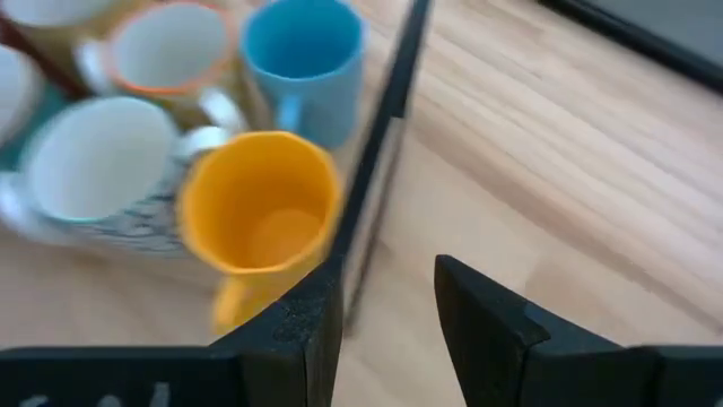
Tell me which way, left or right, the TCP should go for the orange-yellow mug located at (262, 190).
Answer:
For the orange-yellow mug located at (262, 190), it's left.
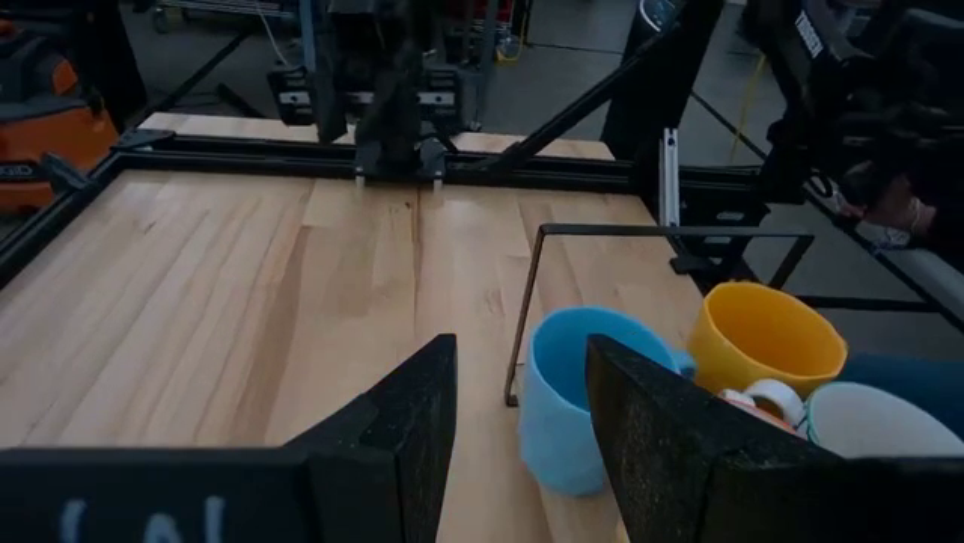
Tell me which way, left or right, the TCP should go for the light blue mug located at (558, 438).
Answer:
For the light blue mug located at (558, 438), it's right.
